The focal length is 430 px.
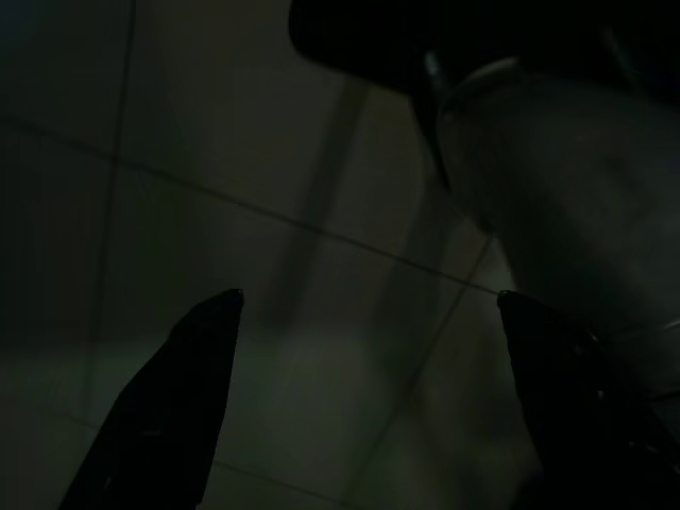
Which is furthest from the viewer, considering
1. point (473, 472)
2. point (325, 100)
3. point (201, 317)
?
point (473, 472)

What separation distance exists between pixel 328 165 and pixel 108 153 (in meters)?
0.293

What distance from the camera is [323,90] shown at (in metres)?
0.526

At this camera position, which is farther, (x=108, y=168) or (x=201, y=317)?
(x=108, y=168)

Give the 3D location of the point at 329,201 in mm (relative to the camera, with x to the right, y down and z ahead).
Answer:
(-23, -71, 584)

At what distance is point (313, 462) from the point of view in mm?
839

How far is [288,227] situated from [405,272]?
0.179 meters

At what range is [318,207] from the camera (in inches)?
23.16

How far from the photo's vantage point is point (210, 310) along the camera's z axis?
9.6 centimetres

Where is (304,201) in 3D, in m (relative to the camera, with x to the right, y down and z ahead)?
(-0.058, -0.071, 0.586)

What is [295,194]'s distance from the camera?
58.2 centimetres

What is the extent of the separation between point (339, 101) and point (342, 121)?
2.4 centimetres

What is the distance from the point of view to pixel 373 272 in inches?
24.71

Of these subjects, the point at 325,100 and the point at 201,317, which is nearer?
the point at 201,317

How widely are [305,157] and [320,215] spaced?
8.0 centimetres

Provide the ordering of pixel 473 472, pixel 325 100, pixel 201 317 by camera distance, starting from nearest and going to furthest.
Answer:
pixel 201 317
pixel 325 100
pixel 473 472

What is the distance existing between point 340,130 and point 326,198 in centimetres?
9.1

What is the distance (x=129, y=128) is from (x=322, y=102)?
252mm

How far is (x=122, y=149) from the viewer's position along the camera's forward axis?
0.565m

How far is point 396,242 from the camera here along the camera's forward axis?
0.605 meters

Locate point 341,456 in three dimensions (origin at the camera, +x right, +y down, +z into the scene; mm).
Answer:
(-11, 390, 831)

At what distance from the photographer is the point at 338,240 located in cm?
61.0
